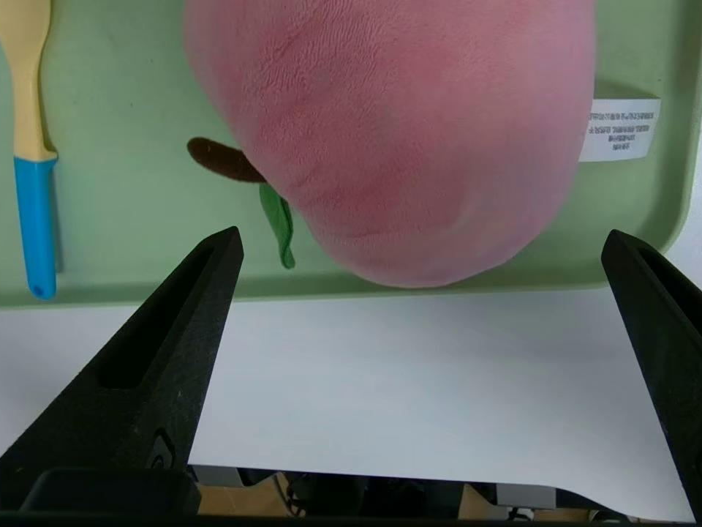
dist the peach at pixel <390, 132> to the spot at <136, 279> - 20 centimetres.
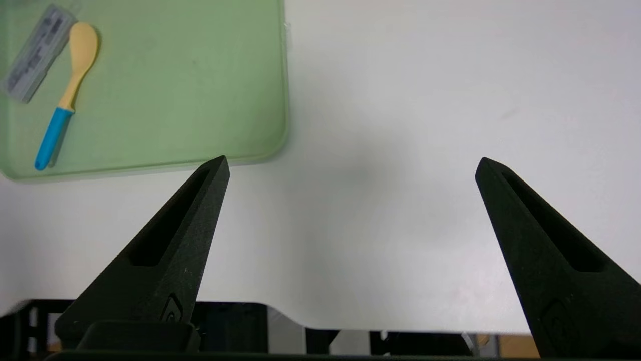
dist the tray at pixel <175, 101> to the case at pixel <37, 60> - 19 centimetres.
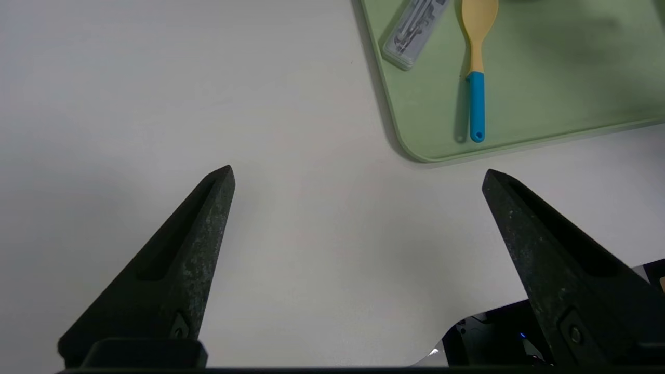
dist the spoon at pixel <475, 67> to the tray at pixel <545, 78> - 9 centimetres.
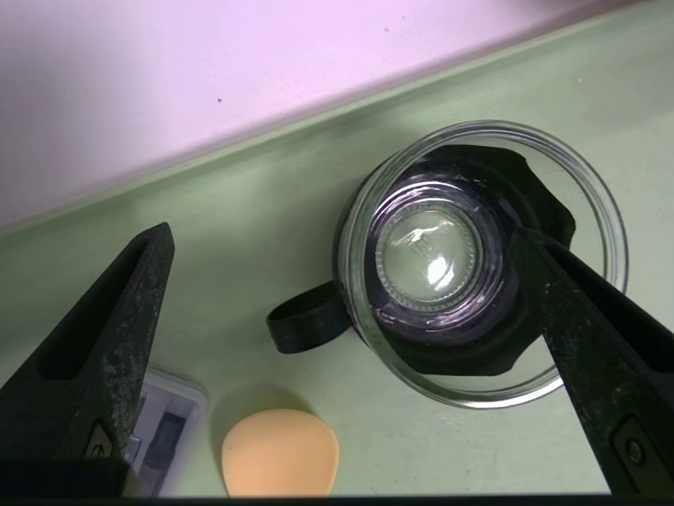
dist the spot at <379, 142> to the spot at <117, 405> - 12 centimetres.
